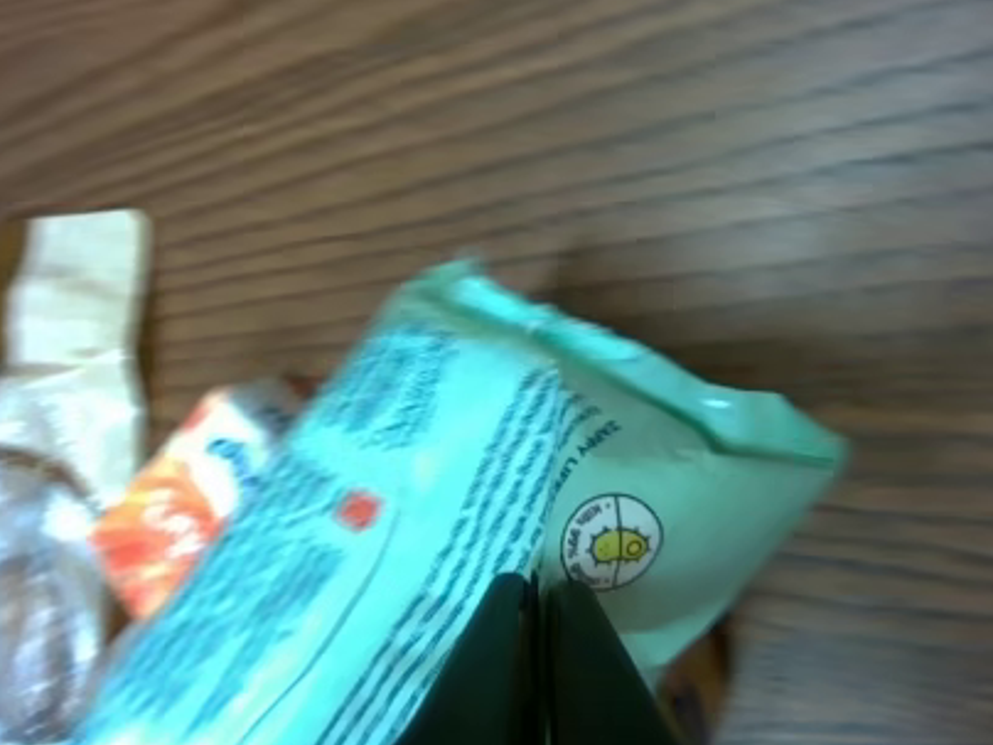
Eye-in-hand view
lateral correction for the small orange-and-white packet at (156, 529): left
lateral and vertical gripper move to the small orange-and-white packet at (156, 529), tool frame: left by 11.0 cm, down by 7.1 cm
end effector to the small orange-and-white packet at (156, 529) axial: 10.4 cm
